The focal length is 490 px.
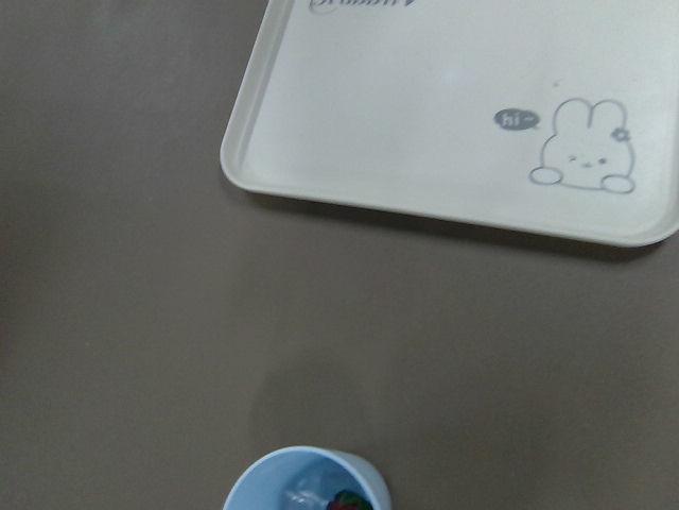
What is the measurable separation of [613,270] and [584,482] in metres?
0.12

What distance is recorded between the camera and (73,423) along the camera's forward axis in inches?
13.52

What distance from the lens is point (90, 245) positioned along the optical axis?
1.259 feet

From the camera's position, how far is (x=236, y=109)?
37.5 cm

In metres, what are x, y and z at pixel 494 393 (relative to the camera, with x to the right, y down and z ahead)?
(0.089, 0.081, 0.284)

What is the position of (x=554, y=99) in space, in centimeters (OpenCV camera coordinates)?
(14.2, -10.2, 32.5)

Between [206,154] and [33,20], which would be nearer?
[206,154]

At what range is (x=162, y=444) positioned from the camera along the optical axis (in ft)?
1.06

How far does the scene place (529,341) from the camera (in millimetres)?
288

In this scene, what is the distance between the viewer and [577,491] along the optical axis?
0.857ft

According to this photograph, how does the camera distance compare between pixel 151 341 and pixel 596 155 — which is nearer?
pixel 596 155

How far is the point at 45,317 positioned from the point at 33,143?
161 mm

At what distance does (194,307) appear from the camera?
1.136ft

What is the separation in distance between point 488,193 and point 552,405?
0.13 meters

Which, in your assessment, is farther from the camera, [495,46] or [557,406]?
[495,46]

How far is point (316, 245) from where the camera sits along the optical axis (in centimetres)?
33.7

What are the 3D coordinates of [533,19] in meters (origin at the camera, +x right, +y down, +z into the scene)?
(0.136, -0.165, 0.345)

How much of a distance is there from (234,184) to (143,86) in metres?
0.14

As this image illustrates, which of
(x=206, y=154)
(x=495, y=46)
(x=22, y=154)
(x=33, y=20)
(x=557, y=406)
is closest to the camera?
(x=557, y=406)

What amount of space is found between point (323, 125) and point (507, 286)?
6.84 inches

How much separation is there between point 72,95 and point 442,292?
367 millimetres

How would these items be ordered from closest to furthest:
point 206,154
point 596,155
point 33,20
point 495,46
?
point 596,155
point 495,46
point 206,154
point 33,20

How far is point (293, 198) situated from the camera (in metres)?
0.35
